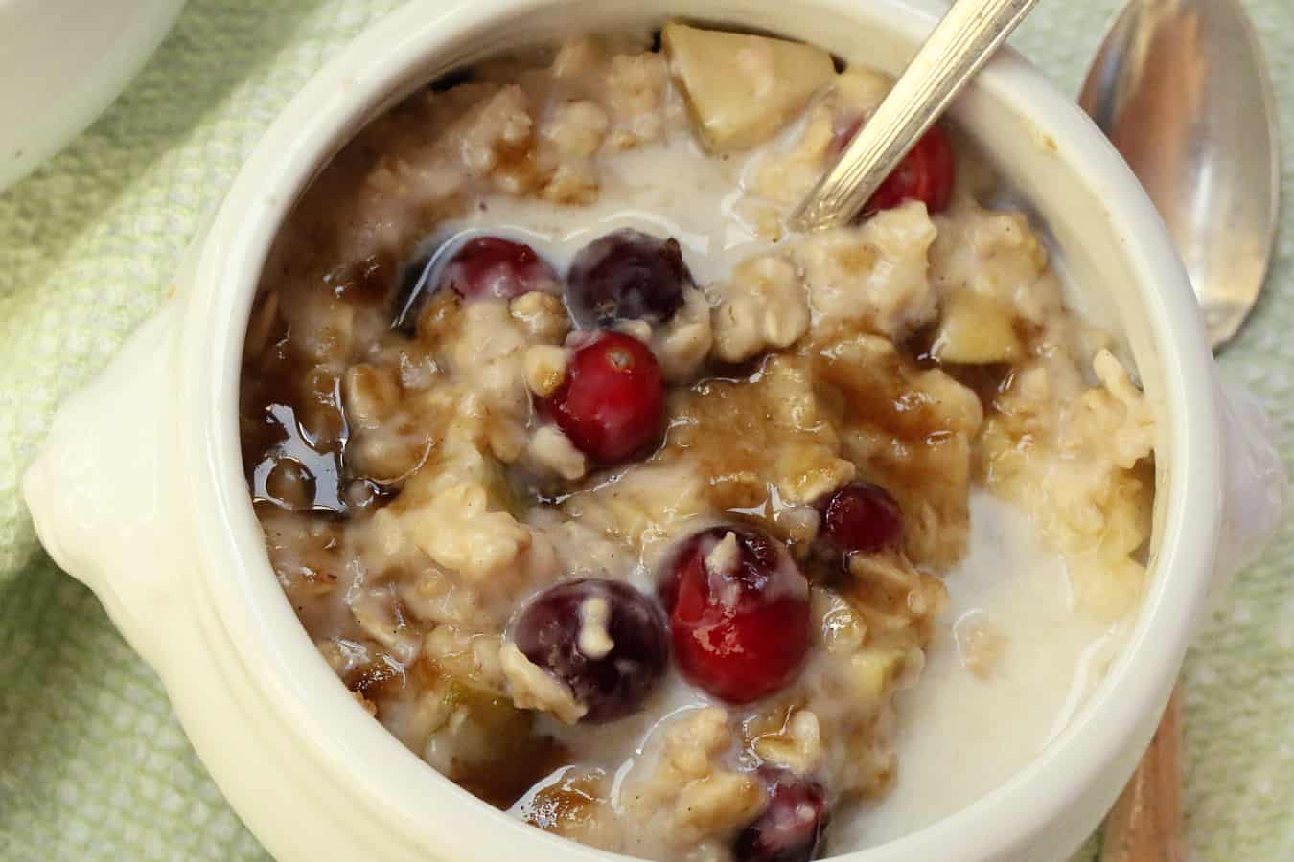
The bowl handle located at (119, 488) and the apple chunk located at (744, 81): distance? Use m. 0.073 m
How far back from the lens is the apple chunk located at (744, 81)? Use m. 0.243 m
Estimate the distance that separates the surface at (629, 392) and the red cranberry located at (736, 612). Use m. 0.024 m
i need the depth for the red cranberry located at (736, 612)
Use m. 0.221 m
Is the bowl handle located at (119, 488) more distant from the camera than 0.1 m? yes
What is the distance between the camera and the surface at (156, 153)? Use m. 0.305 m
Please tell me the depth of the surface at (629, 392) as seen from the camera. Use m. 0.229 m
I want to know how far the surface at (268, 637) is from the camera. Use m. 0.213 m
